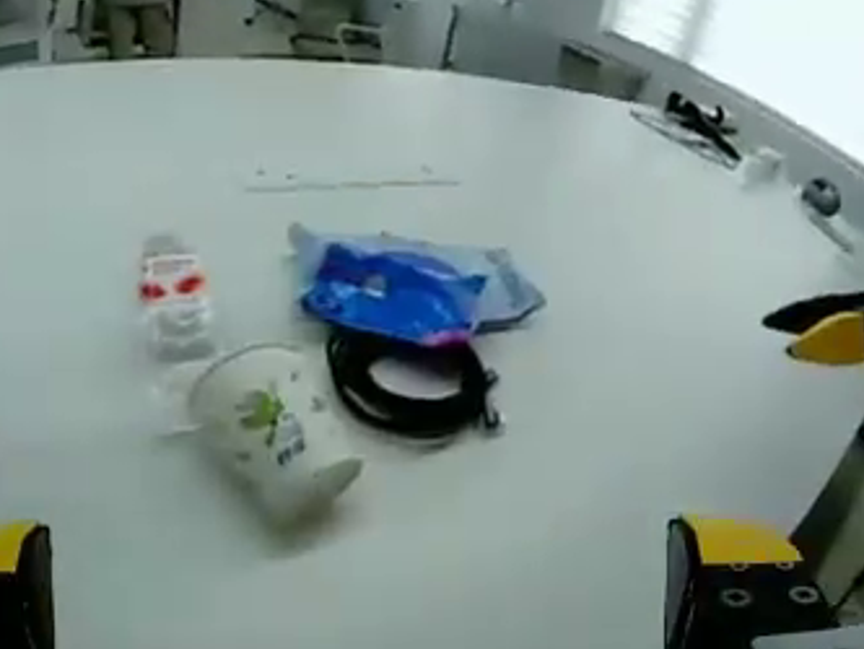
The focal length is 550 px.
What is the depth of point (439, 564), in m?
0.274
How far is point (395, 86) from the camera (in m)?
1.077
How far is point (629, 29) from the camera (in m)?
2.496
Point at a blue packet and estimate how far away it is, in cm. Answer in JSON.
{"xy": [406, 297], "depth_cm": 42.2}
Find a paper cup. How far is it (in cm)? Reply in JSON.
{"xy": [263, 408], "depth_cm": 27.4}
